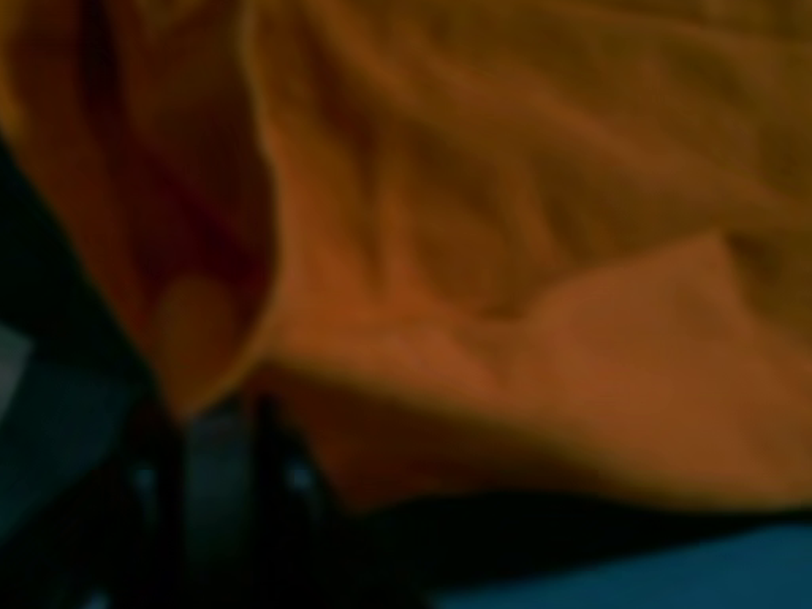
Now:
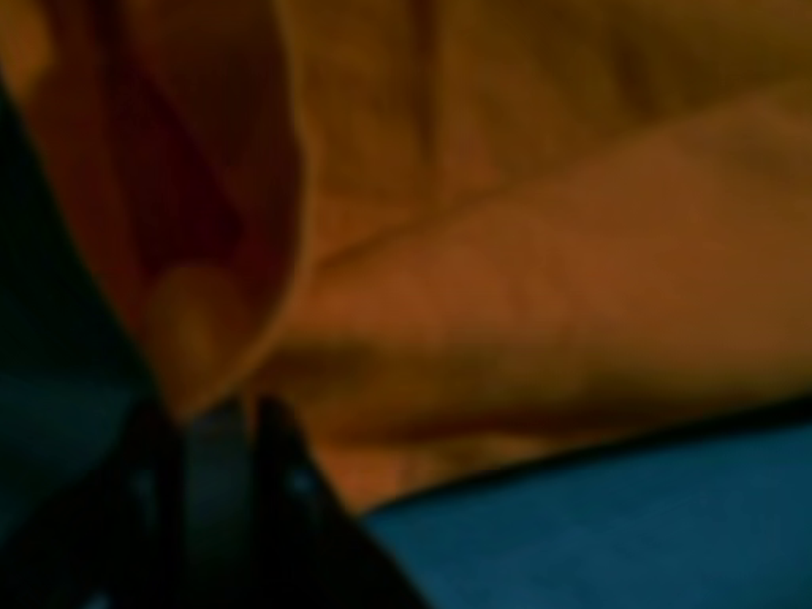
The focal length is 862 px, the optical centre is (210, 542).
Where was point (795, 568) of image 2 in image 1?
out of view
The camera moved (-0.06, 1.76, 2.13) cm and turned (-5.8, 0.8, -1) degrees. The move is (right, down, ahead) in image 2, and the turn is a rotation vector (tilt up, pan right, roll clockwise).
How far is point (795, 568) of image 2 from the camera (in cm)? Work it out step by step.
In image 1: out of view, so can't triangulate
Depth by eye ~ 20.0 cm
